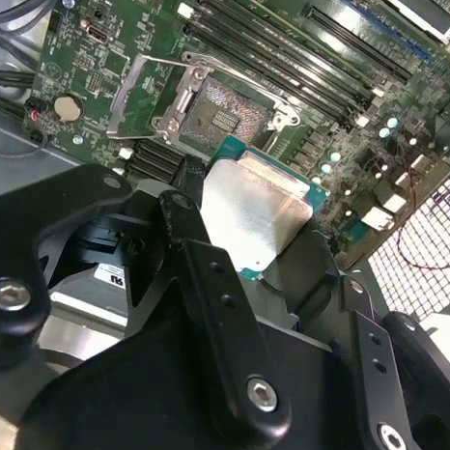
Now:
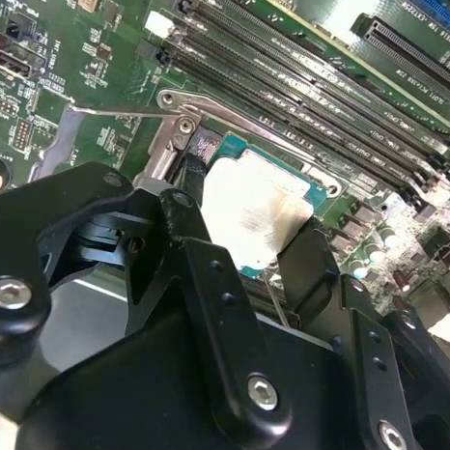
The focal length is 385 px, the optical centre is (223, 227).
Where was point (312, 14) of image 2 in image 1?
[276, 4]
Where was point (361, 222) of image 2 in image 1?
[314, 143]
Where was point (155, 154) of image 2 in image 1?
[180, 92]
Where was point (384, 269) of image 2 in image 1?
[334, 181]
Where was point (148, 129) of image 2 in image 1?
[175, 78]
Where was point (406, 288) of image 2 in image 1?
[348, 192]
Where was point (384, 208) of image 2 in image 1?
[330, 134]
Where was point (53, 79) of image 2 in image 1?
[117, 45]
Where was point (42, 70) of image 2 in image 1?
[111, 38]
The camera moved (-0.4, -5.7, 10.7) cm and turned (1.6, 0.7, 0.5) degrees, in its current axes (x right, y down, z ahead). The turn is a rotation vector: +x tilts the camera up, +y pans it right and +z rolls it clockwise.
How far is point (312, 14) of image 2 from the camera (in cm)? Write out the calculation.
In image 1: (276, 4)
Lens distortion: small
Corrected for the turn = (276, 4) rotated by (-1.6, -0.7, -0.5) degrees = (269, 18)
Shift in x = 269 - 312 = -43 px
Pixels from centre = 269 - 223 = 46 px
Depth = (focal length * move right - pixels from centre * move ahead) / shift = (385 * (-0.4) - 46 * 10.7) / (-43) = (-154 - 492.2) / (-43) = -646.2 / (-43) = 15.0 cm
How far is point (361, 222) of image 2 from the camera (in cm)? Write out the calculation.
In image 1: (314, 143)
Lens distortion: small
Corrected for the turn = (314, 143) rotated by (-1.6, -0.7, -0.5) degrees = (308, 154)
Shift in y = 154 - 222 = -68 px
Pixels from centre = 154 - 227 = -73 px
Depth = (focal length * move down - pixels from centre * move ahead) / shift = (385 * (-5.7) - (-73) * 10.7) / (-68) = (-2194.5 - (-781.1)) / (-68) = -1413.4 / (-68) = 20.8 cm
